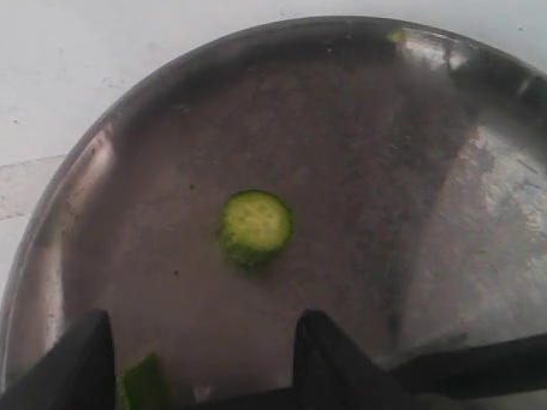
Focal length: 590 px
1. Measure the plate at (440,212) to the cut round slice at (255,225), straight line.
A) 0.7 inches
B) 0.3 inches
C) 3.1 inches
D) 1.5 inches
C
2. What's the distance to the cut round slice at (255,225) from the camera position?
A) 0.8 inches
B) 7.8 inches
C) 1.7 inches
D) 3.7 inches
B
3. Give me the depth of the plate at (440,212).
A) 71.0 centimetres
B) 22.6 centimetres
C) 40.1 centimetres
B
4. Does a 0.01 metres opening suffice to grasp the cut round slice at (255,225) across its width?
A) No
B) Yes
A
